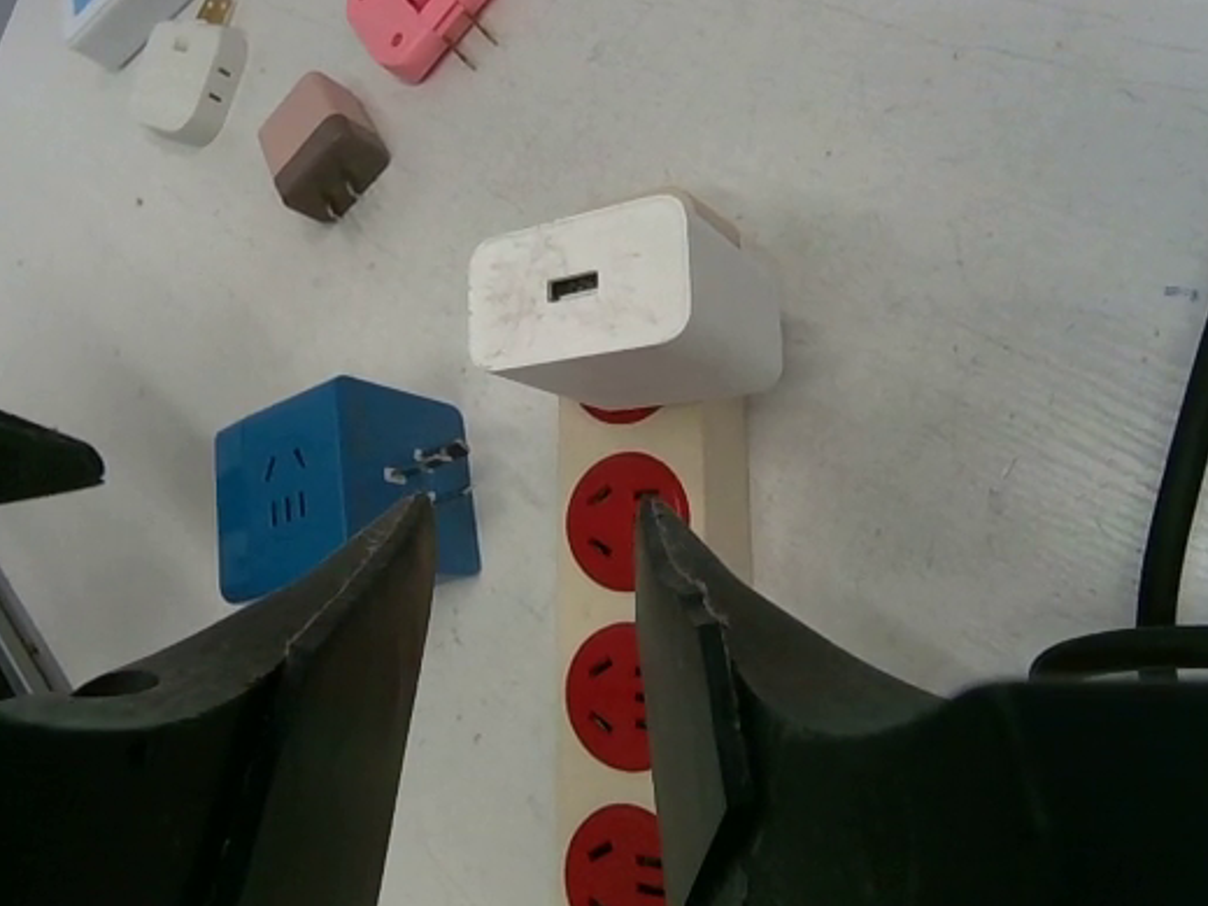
Q: If the wrist camera were aimed at the blue plug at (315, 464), which way should it pan to aim at the white charger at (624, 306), left or right?
A: Right
Q: For a person standing opposite the camera and facing it, which side of the blue plug is the white charger on from their point of view, left or right?
A: Left
Q: Subtracting the camera distance of the blue plug from that of the white charger, is the result negative or positive?
A: Negative
Q: If the camera focused exactly on the blue plug, would the white charger be blurred because it lies in front of the focus or behind the focus?
A: In front of the focus
Q: Suppose you tipped the photo onto its side so its top edge faced right. Which of the white charger or the blue plug would sit nearer the right edge?
A: The white charger
